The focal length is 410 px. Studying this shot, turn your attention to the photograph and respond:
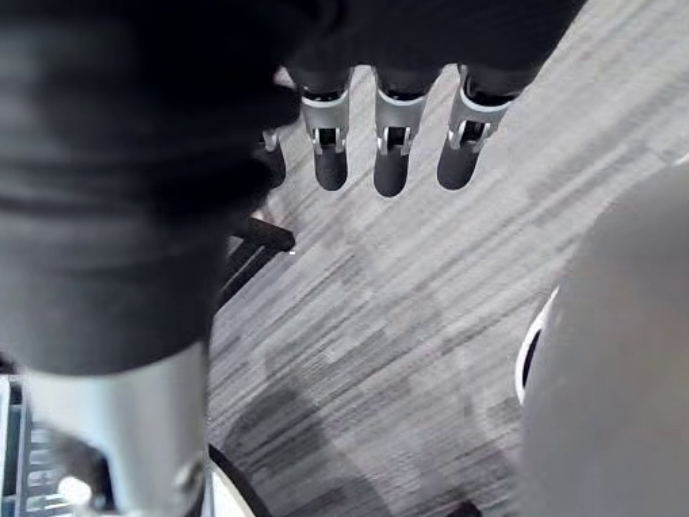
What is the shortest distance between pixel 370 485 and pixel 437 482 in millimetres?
140

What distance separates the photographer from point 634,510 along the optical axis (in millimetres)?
113

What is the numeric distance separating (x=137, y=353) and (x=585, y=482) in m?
0.13

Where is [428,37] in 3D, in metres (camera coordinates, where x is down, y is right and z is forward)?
(-0.042, 0.016, 0.077)

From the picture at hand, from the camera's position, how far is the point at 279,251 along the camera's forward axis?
0.90 m

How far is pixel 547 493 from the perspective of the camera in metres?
0.14

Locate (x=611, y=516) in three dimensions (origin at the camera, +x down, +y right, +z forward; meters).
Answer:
(0.071, 0.074, 0.116)

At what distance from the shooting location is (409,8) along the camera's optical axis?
0.07 meters

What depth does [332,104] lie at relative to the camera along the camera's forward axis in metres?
0.14

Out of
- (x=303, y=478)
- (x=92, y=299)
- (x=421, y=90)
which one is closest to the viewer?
(x=92, y=299)

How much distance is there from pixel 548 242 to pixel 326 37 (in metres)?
0.66

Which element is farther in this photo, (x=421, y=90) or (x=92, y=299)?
(x=421, y=90)

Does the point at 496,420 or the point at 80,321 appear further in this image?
the point at 496,420

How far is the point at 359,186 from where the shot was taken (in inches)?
32.03

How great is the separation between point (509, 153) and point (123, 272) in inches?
28.20

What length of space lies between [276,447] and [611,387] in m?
0.90

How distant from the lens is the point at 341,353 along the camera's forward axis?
2.702 feet

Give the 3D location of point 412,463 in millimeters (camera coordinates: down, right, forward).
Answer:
(364, 120, 737)

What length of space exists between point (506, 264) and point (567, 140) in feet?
0.70

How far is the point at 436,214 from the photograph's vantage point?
0.73 m

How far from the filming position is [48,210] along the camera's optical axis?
5.3 centimetres

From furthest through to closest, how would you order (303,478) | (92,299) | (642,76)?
(303,478) > (642,76) > (92,299)

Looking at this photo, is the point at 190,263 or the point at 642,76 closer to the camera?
the point at 190,263
